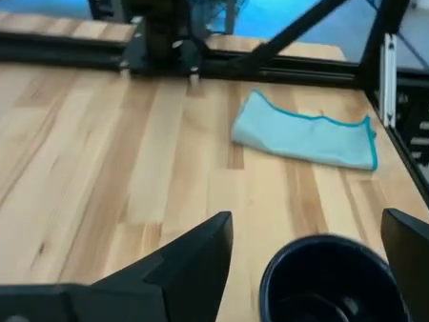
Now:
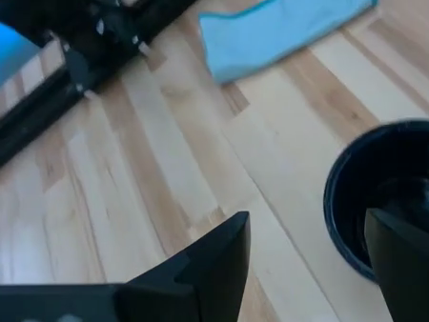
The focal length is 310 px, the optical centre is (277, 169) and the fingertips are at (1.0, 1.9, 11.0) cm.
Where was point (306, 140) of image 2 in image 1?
[268, 222]
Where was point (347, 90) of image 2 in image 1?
[321, 209]
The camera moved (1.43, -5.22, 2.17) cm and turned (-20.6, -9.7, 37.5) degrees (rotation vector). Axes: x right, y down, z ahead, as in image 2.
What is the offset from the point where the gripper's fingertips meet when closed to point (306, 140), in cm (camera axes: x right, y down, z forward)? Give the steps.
In image 1: (268, 222)
Lens distortion: small
Corrected for the turn = (268, 222) rotated by (20.6, 9.7, -37.5) degrees = (316, 94)
Disparity in y = 94 − 140 = -46 px
Pixels from centre = 94 − 169 = -75 px
Depth = (focal length × move down − pixels from centre × move ahead) / disparity = (310 × (-5.22) − (-75) × 2.17) / (-46) = (-1618.2 − (-162.75)) / (-46) = -1455.45 / (-46) = 31.6 cm
Right of the camera = (x − centre x) × depth / focal length = (306 − 277) × 31.6 / 310 = 3.0 cm
Down from the camera = (y − centre y) × depth / focal length = (140 − 169) × 31.6 / 310 = -3.0 cm
Offset = (right, down, depth) − fingertips = (3.0, -3.0, 31.6) − (1.0, 1.9, 11.0) = (2.0, -4.9, 20.6) cm
Is that point where the fingertips would close? no
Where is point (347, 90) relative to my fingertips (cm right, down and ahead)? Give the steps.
In image 1: (321, 209)
Lens distortion: small
Corrected for the turn = (321, 209) rotated by (20.6, 9.7, -37.5) degrees = (355, 47)
Disparity in y = 47 − 90 = -43 px
Pixels from centre = 47 − 169 = -122 px
Depth = (focal length × move down − pixels from centre × move ahead) / disparity = (310 × (-5.22) − (-122) × 2.17) / (-43) = (-1618.2 − (-264.74)) / (-43) = -1353.46 / (-43) = 31.5 cm
Right of the camera ≈ 7.2 cm
Down from the camera ≈ -8.2 cm
Offset = (right, down, depth) − fingertips = (7.2, -8.2, 31.5) − (1.0, 1.9, 11.0) = (6.2, -10.1, 20.5) cm
Is that point where the fingertips would close? no
